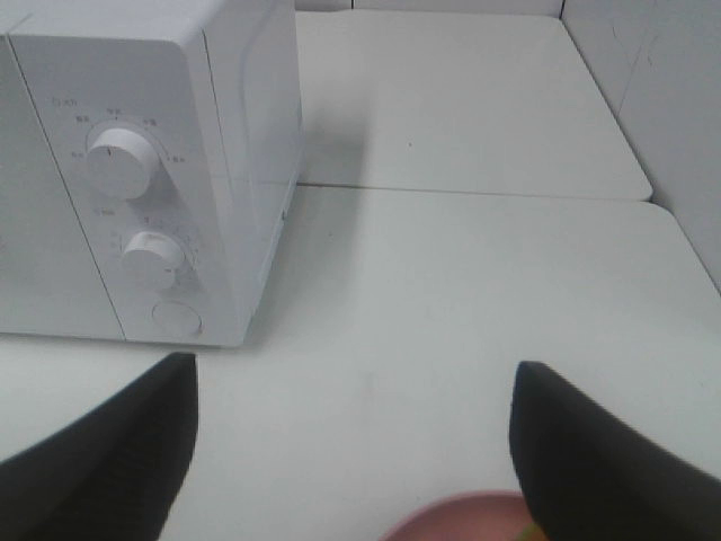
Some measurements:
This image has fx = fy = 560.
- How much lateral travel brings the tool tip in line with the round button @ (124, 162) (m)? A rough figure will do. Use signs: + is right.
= -0.13
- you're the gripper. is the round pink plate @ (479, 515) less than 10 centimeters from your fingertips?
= no
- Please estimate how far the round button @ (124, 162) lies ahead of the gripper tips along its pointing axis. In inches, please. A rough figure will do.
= 8
